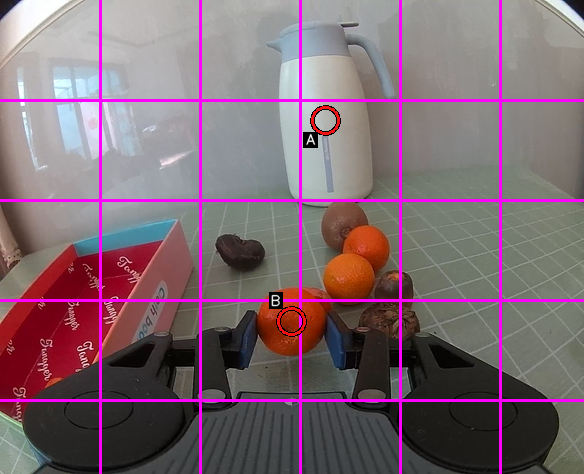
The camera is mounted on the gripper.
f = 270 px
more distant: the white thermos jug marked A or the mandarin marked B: white thermos jug
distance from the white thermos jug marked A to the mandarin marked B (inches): 10.8
